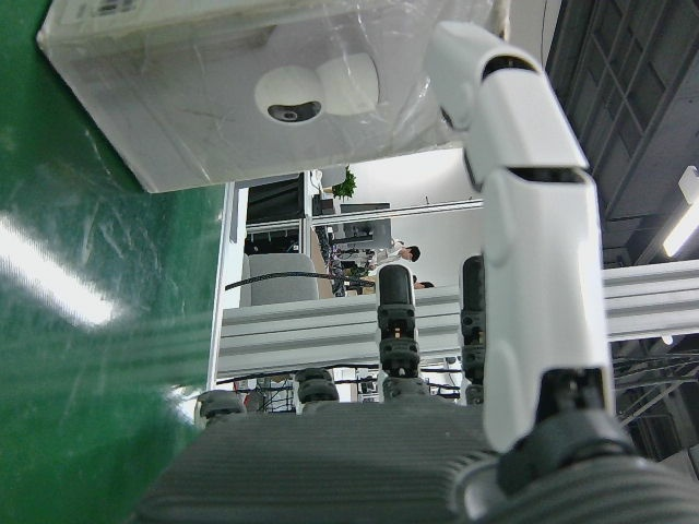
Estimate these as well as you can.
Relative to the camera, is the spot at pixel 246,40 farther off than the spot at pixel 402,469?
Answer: yes
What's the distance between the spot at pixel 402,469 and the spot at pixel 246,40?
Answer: 15.1cm
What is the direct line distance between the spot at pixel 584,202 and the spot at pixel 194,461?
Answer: 8.4cm
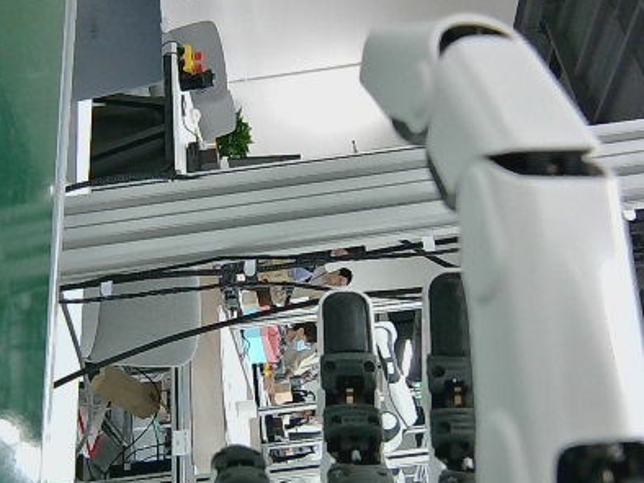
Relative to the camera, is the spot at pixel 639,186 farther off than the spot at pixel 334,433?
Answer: yes
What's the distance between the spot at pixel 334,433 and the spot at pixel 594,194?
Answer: 14.9cm
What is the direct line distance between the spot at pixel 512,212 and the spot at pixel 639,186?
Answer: 48.3cm
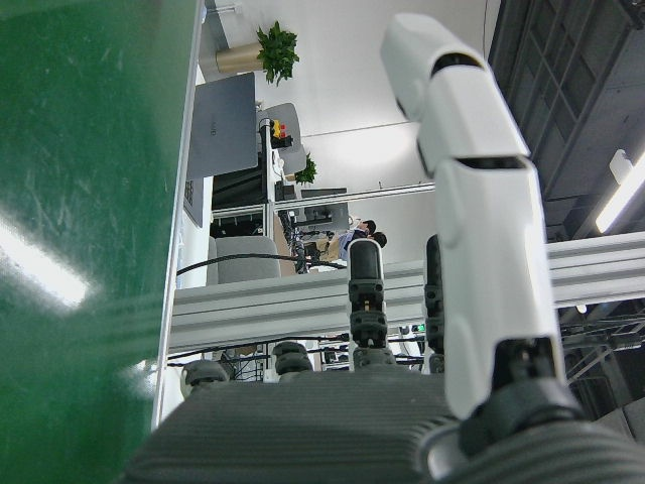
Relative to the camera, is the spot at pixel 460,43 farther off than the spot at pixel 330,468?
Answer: yes
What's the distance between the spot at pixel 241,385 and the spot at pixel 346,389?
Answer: 2.5cm
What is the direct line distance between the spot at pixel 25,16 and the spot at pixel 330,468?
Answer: 21.6cm
